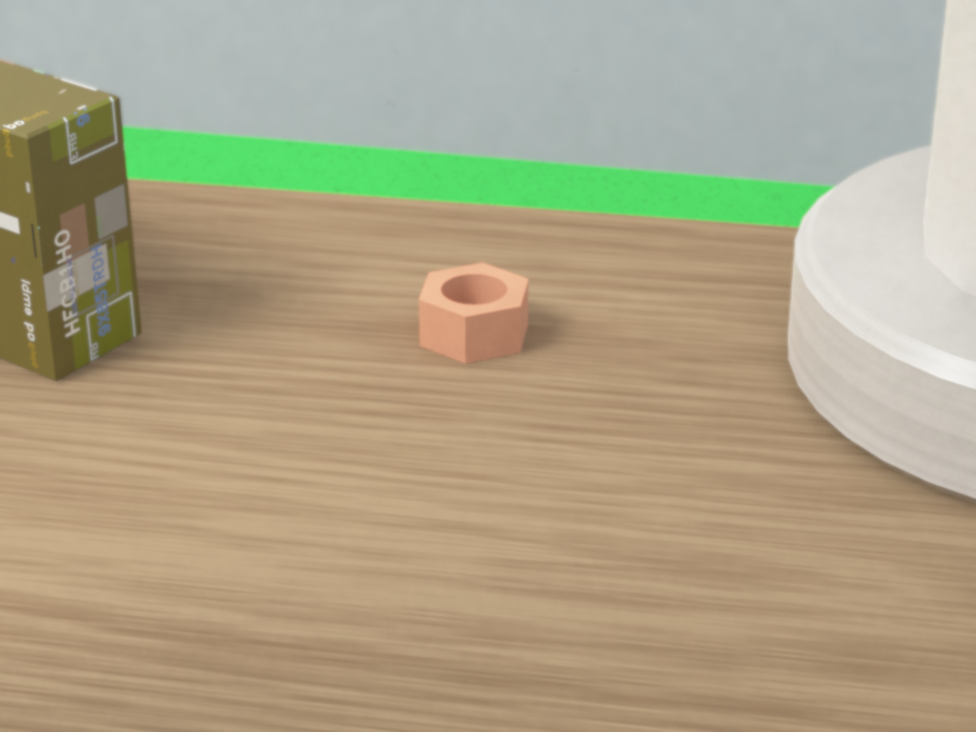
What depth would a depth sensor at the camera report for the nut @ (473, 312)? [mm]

~540mm

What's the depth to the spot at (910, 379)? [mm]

~484mm

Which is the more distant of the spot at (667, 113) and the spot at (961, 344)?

The spot at (667, 113)

